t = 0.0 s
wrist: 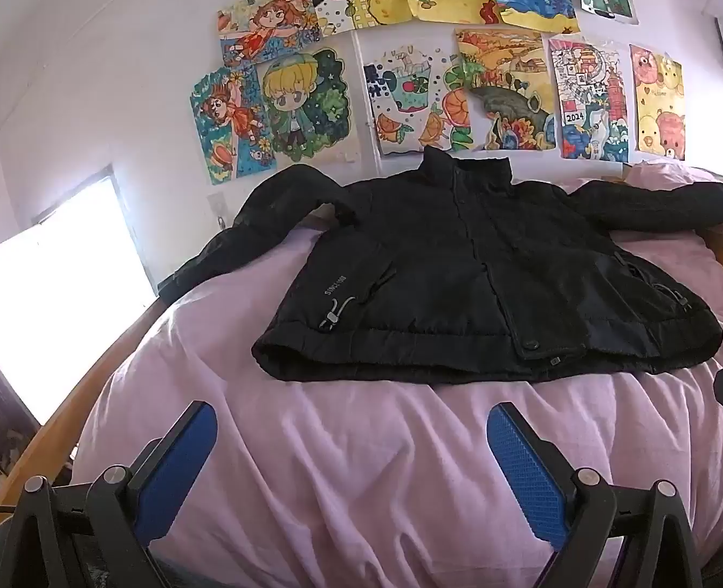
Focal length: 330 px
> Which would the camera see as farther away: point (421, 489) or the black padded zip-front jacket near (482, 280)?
The black padded zip-front jacket near (482, 280)
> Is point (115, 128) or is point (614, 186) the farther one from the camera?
Point (115, 128)
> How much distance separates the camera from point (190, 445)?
8.4 cm
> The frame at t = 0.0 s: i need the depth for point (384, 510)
17.2 cm
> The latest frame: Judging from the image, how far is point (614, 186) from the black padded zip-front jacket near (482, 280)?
53.9 cm
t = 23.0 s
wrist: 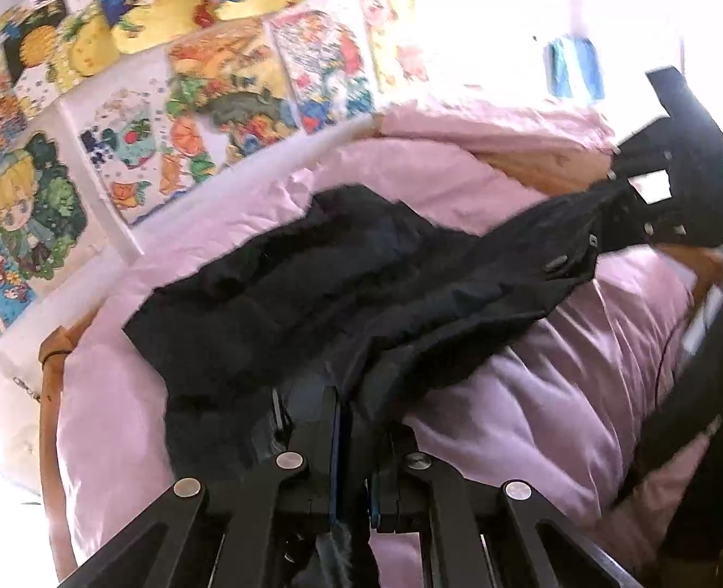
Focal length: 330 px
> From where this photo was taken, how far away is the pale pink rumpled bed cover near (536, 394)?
26.7 cm
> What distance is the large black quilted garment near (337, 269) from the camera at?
41.9 cm
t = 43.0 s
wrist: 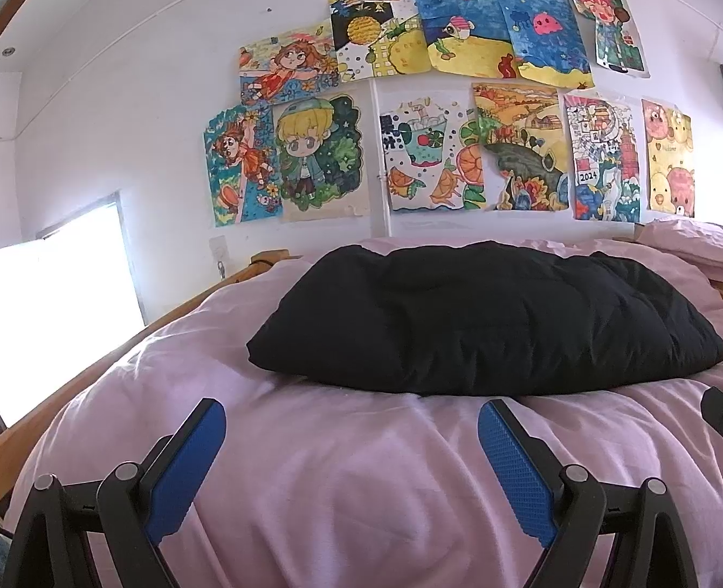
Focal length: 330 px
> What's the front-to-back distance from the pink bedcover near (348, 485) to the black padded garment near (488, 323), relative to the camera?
10.6 cm
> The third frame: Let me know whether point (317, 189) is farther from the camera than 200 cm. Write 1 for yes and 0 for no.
0
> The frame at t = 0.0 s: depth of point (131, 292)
126.9 cm
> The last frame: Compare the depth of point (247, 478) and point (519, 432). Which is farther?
Point (247, 478)
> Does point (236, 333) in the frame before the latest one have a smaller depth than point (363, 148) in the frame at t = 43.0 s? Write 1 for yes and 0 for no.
1
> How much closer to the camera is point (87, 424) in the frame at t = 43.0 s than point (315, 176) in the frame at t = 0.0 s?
38.3 cm
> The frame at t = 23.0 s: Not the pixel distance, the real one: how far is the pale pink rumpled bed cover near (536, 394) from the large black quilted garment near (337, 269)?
27.6 cm
